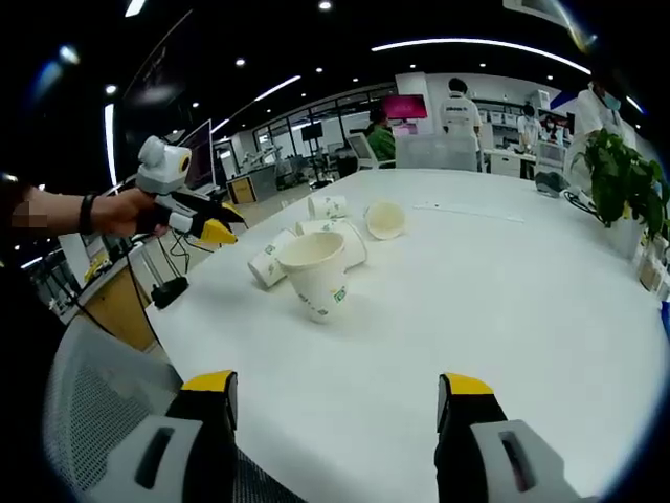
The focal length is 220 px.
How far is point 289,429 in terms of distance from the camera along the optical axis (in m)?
0.155

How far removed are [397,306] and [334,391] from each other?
0.423ft

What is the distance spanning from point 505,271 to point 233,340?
40.1 cm

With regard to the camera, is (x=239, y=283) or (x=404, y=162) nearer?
(x=239, y=283)

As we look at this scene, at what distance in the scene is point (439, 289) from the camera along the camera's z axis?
0.269 metres

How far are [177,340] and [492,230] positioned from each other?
0.621 meters

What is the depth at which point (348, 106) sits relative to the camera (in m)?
4.324

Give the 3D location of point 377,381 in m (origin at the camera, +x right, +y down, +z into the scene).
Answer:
(0.039, 0.104, 0.184)

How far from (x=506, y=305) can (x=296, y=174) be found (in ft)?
17.104

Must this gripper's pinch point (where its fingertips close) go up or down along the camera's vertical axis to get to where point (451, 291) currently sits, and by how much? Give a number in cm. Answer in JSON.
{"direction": "up", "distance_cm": 2.6}

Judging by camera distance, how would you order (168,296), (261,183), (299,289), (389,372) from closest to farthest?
(389,372) → (299,289) → (168,296) → (261,183)

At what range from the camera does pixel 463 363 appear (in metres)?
0.174

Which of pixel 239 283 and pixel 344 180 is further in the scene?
pixel 344 180

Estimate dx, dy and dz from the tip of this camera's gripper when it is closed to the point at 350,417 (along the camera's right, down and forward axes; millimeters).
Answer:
(1, 72, 31)

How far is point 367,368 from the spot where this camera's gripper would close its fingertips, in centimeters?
8.5

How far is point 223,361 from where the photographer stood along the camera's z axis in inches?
9.22

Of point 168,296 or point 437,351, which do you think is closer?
point 437,351

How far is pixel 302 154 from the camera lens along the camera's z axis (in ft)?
16.361

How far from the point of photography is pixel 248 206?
14.548 ft

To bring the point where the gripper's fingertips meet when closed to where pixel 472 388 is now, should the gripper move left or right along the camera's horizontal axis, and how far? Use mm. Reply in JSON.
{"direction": "right", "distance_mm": 53}

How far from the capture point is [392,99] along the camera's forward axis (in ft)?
7.089

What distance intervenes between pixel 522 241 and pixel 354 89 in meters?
5.660

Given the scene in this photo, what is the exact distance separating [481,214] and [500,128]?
4715 millimetres

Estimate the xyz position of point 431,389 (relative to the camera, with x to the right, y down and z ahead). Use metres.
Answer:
(0.086, 0.107, 0.163)

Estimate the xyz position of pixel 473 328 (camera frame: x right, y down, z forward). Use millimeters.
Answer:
(152, 65, 204)

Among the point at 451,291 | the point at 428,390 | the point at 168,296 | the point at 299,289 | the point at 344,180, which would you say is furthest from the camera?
the point at 344,180

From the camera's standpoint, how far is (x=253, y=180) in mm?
4314
